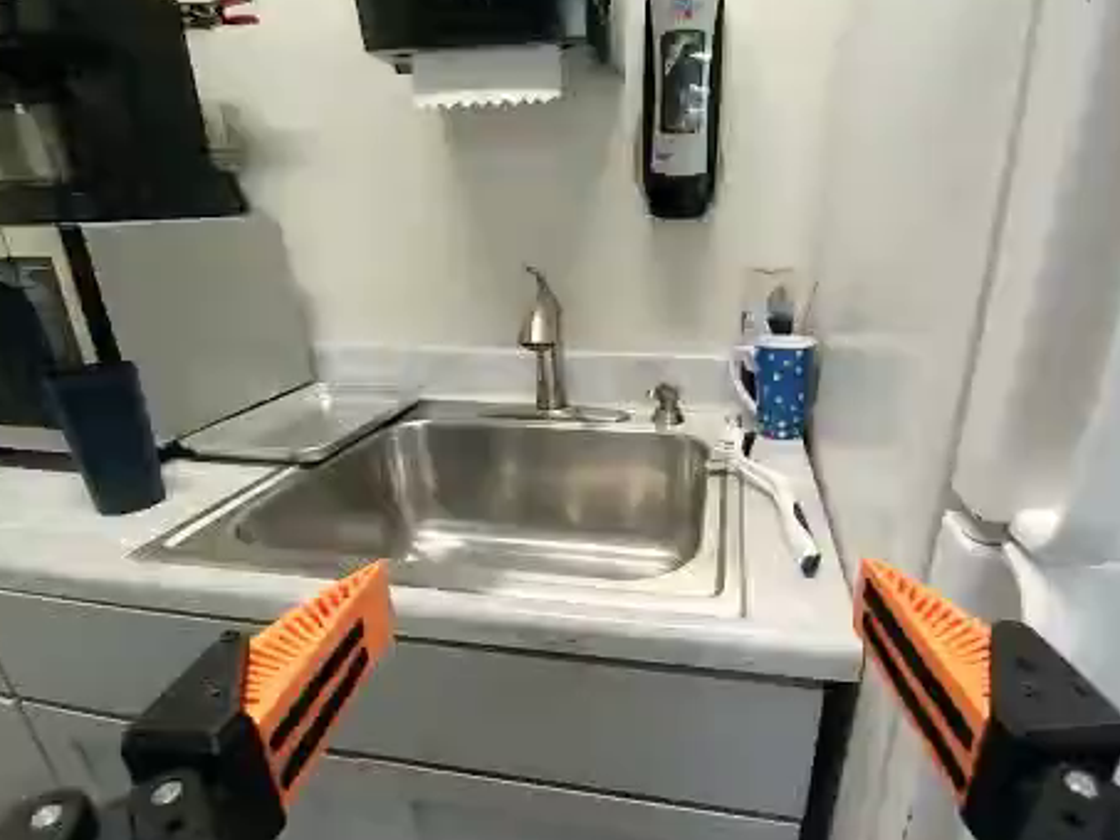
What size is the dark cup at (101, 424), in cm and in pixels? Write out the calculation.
Physical size ≈ 16.8 cm
Endpoints: (88, 367), (123, 511)
Size in pixels = √((123 − 88)² + (511 − 367)²) = 148 px
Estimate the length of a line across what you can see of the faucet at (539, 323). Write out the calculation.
Physical size ≈ 23.8 cm
Endpoints: (535, 267), (546, 410)
Size in pixels = √((546 − 535)² + (410 − 267)²) = 143 px
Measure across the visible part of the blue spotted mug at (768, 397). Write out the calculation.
Physical size ≈ 14.6 cm
Endpoints: (766, 435), (774, 334)
Size in pixels = √((774 − 766)² + (435 − 334)²) = 101 px
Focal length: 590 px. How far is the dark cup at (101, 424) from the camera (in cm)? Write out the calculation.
Depth = focal length × physical size ÷ size in pixels = 590 × 16.8 ÷ 148 = 67.0 cm
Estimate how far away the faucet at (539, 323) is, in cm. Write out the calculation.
Depth = focal length × physical size ÷ size in pixels = 590 × 23.8 ÷ 143 = 98.2 cm
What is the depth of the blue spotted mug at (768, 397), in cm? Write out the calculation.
Depth = focal length × physical size ÷ size in pixels = 590 × 14.6 ÷ 101 = 85.3 cm
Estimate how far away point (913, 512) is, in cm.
36.2
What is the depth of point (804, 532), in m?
0.577
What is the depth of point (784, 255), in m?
0.919
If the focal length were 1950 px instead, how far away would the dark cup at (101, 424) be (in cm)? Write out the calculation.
Depth = focal length × physical size ÷ size in pixels = 1950 × 16.8 ÷ 148 = 221.4 cm
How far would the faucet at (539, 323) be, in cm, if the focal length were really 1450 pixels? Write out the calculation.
Depth = focal length × physical size ÷ size in pixels = 1450 × 23.8 ÷ 143 = 241.3 cm
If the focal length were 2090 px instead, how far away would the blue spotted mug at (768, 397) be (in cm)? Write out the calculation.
Depth = focal length × physical size ÷ size in pixels = 2090 × 14.6 ÷ 101 = 302.1 cm
